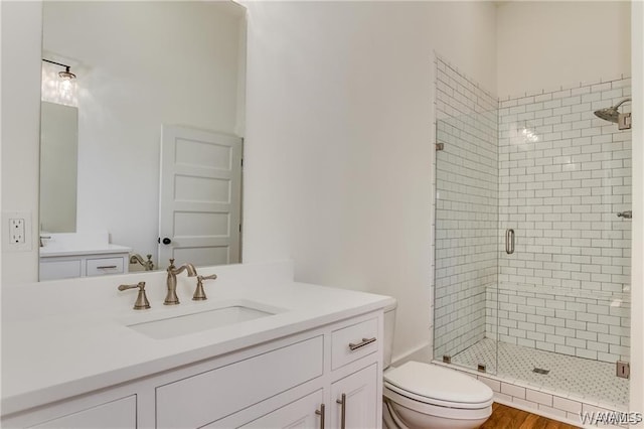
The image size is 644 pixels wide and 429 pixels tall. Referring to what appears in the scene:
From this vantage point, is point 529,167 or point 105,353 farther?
point 529,167

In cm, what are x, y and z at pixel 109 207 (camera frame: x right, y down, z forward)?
(-70, -2, 129)

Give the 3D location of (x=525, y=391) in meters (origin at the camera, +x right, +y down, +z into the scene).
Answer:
(1.25, 1.08, 2.41)

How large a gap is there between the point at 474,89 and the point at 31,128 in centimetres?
318

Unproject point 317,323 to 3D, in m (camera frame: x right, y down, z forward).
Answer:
(-0.01, 0.31, 1.13)

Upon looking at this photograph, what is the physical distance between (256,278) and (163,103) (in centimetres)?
75

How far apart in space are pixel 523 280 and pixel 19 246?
351cm

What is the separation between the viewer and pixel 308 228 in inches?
73.3

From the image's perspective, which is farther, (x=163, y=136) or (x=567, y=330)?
(x=567, y=330)

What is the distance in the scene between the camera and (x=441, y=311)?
9.17ft

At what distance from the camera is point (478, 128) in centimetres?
323

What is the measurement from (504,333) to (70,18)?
345cm

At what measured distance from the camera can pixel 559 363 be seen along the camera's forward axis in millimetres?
2861

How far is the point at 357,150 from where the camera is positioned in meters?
2.12

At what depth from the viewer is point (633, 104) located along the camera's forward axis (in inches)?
85.2

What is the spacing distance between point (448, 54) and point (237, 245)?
2256 mm

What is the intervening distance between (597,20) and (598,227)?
1728 millimetres

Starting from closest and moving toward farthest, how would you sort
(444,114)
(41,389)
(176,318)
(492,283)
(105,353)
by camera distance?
(41,389) < (105,353) < (176,318) < (444,114) < (492,283)

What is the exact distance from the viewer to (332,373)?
47.2 inches

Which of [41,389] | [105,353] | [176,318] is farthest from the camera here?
[176,318]

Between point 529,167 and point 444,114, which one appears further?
point 529,167

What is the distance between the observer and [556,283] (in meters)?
3.26

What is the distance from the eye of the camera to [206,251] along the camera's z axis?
59.4 inches
